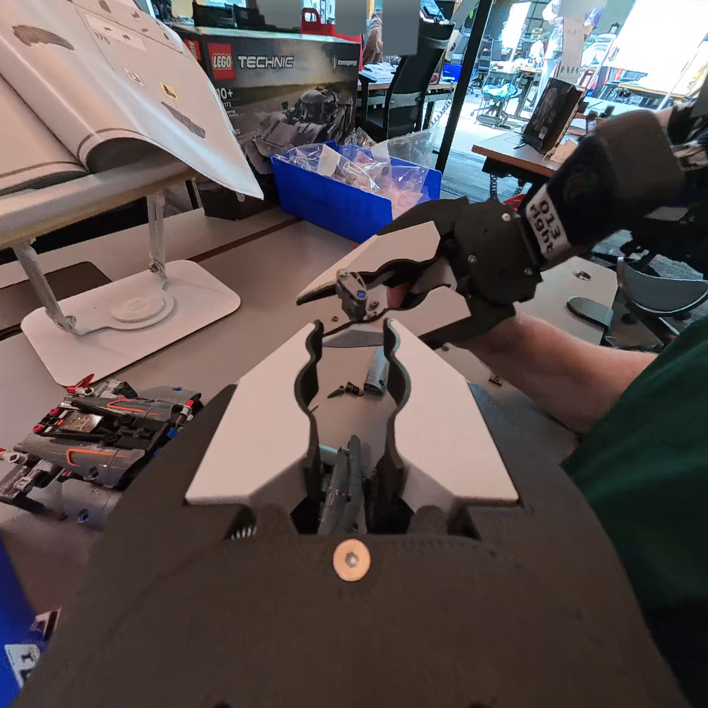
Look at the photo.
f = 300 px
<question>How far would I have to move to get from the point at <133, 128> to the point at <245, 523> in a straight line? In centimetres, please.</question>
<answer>A string stretched from the point at <133, 128> to the point at <245, 523> would measure 34.0 centimetres.</answer>
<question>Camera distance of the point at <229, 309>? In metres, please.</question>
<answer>The distance between the lens and the point at <229, 309> is 0.422 metres.</answer>
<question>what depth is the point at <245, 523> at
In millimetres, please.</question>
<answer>The point at <245, 523> is at a depth of 63 millimetres.</answer>
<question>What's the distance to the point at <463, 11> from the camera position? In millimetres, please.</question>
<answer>The range from the camera to the point at <463, 11> is 2471 millimetres.</answer>
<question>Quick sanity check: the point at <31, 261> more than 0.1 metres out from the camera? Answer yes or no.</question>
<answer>Yes</answer>
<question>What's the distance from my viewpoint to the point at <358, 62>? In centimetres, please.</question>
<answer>From the lens, the point at <358, 62> is about 64.5 centimetres away.</answer>
